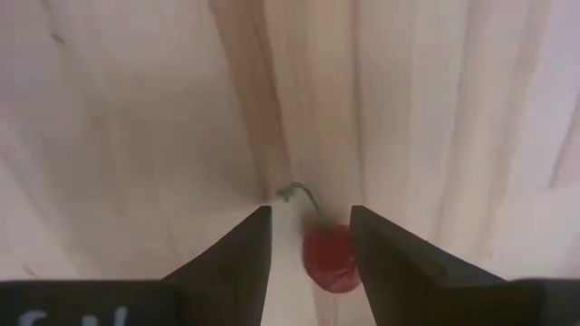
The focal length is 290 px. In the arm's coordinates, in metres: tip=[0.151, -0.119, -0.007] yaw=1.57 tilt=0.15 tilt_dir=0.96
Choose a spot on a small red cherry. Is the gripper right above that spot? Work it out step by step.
Small red cherry: at (329, 258)
Spot straight below the gripper: (310, 199)
Offset right in the image ≈ 0.005 m
Offset up in the image ≈ -0.016 m
Image right, in the arm's axes = (cos(yaw), sin(yaw)) = (cos(1.57), sin(1.57)) = (0.001, 1.000)
Image up, in the arm's axes = (-sin(yaw), cos(yaw)) = (-1.000, 0.001)
Move = offset right × image right + offset up × image up = 0.005 × (0.001, 1.000) + (-0.016) × (-1.000, 0.001) = (0.016, 0.005) m
Goal = tip + move = (0.151, -0.119) + (0.016, 0.005) = (0.167, -0.114) m
Length of the move = √(0.016² + 0.005²) = 0.017 m
Lined up (within 0.02 m)? 0.017 < 0.02, so yes
